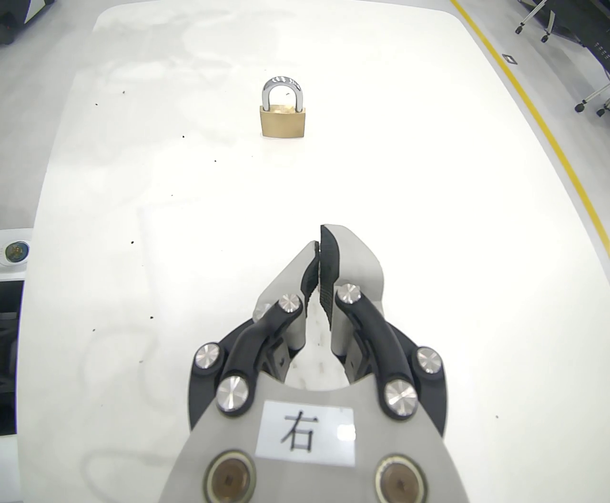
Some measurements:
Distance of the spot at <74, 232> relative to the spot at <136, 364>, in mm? 136 mm
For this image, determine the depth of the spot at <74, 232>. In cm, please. 19.3 cm
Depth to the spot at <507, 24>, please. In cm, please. 203.3 cm
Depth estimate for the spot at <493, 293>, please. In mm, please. 214 mm
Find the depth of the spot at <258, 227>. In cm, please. 21.2 cm
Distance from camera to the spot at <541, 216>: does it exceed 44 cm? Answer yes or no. no
